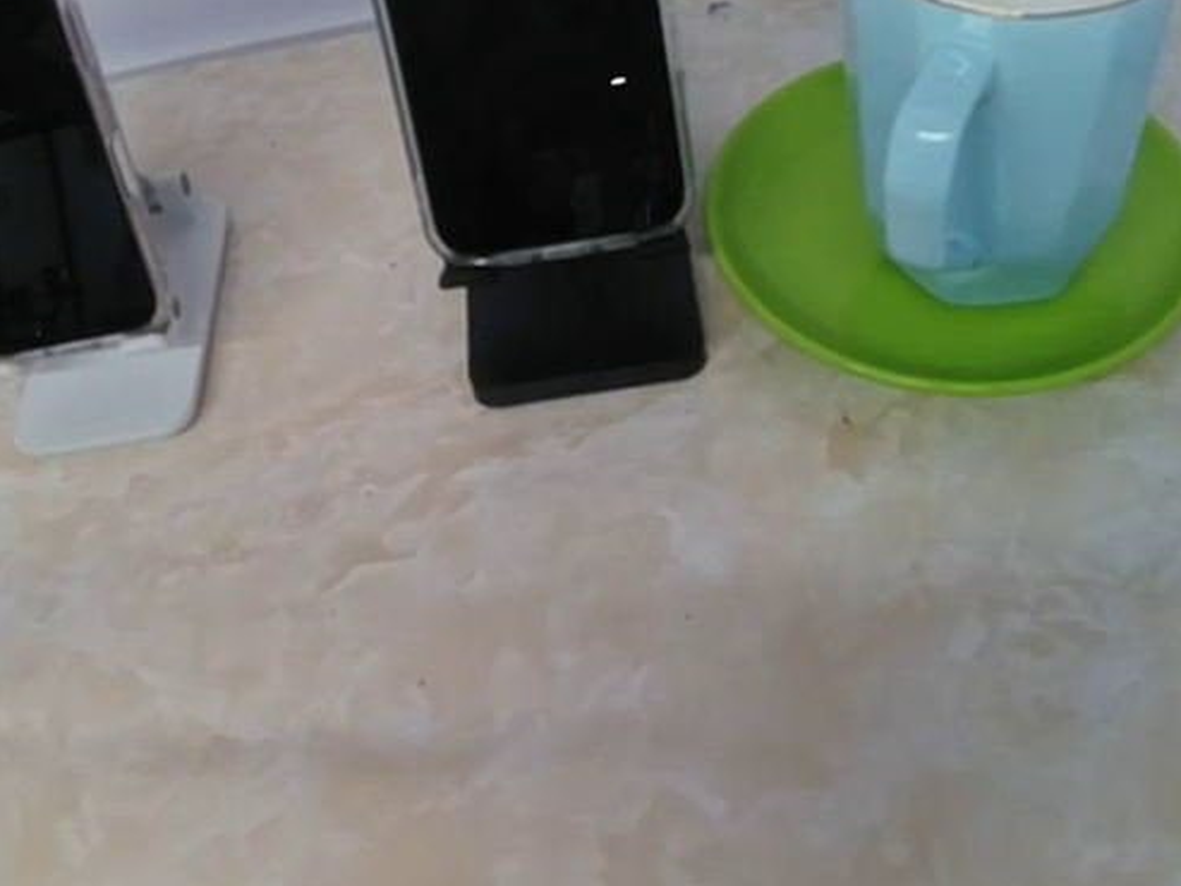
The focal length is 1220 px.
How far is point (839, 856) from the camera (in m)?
0.265
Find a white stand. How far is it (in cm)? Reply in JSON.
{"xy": [123, 393], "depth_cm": 39.6}
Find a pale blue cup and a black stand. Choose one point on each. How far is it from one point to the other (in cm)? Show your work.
Pale blue cup: pixel (1000, 118), depth ≈ 25.7 cm
Black stand: pixel (602, 322), depth ≈ 36.2 cm
Difference in the image plane ≈ 8.6 cm
Depth difference = 36.2 - 25.7 = 10.5 cm
Total distance = √(difference in the image plane² + depth difference²) = √(8.6² + 10.5²) = 13.6 cm
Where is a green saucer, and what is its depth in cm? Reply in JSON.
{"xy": [798, 250], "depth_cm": 36.0}
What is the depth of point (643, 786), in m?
0.287
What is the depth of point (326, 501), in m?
0.358
